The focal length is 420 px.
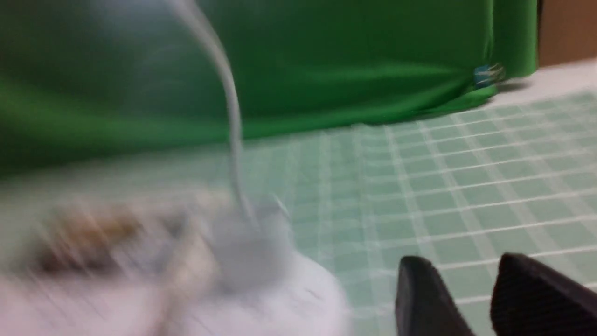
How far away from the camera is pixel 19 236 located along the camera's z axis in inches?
22.37

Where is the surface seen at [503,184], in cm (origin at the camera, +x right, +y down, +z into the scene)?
(20.5, 0.9, 44.5)

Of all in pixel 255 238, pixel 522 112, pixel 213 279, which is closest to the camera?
pixel 255 238

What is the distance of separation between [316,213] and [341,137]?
17.5cm

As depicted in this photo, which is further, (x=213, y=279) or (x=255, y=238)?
(x=213, y=279)

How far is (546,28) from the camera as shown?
633 mm

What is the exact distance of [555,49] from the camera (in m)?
0.649

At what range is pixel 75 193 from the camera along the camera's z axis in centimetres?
63.5

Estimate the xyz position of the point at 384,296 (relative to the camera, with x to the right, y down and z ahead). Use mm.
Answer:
(65, 102, 357)

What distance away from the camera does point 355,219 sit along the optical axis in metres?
0.453

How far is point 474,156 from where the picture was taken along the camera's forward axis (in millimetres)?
503

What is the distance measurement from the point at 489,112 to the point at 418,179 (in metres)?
0.183

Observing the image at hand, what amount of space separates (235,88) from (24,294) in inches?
14.81

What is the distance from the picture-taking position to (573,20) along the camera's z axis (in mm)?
627

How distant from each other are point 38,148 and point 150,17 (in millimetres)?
303

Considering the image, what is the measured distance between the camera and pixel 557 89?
606 mm

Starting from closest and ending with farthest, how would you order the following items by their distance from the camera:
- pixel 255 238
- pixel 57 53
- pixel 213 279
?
1. pixel 255 238
2. pixel 213 279
3. pixel 57 53

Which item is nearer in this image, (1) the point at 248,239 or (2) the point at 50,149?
(1) the point at 248,239

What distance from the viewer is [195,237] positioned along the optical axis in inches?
17.76

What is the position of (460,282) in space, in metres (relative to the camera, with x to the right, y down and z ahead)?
(0.126, 0.088, 0.351)

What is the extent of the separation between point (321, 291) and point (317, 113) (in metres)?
0.367

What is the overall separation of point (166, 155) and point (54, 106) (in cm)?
18.3
